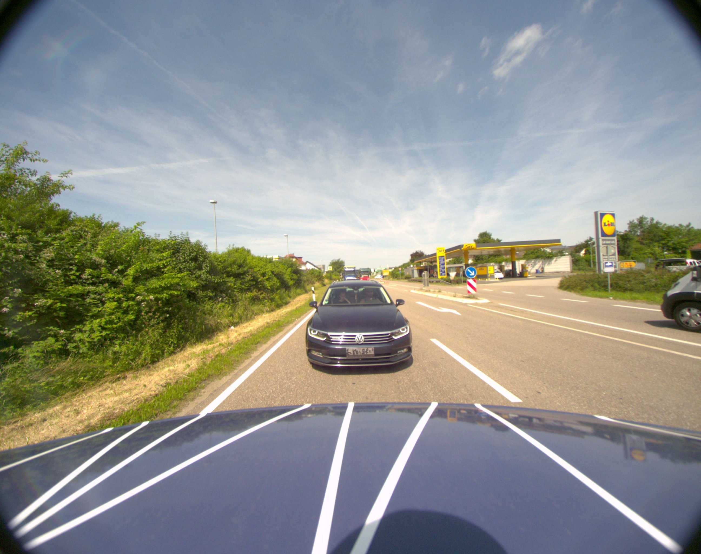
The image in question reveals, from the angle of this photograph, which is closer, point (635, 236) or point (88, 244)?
point (88, 244)

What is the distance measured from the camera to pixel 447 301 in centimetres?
1427

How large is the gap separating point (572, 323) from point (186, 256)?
1411 centimetres

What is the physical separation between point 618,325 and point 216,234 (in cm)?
2593

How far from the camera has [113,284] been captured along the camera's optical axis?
6486mm

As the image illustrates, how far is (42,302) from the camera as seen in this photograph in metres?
5.21

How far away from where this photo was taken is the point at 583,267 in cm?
4884

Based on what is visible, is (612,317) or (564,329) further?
(612,317)

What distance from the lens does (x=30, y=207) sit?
274 inches

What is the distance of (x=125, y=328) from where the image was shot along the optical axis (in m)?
6.12

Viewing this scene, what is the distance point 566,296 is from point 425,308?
1070cm

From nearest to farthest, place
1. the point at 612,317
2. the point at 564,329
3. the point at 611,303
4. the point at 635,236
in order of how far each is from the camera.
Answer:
1. the point at 564,329
2. the point at 612,317
3. the point at 611,303
4. the point at 635,236

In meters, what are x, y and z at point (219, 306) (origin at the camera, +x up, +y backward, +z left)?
(-1.22, -11.26, 6.07)

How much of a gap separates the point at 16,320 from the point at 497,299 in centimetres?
1852

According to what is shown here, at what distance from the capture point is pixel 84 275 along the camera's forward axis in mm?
6149

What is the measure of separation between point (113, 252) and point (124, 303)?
5.66 ft

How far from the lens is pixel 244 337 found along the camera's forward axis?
23.3ft

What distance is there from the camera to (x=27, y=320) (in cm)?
484

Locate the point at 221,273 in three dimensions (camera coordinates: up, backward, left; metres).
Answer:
(0.34, -13.04, 6.92)

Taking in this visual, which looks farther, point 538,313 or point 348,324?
point 538,313

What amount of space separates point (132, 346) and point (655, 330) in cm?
1362

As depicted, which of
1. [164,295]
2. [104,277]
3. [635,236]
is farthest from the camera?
[635,236]

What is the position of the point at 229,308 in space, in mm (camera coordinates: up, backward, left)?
(-1323, -11382, 5673)
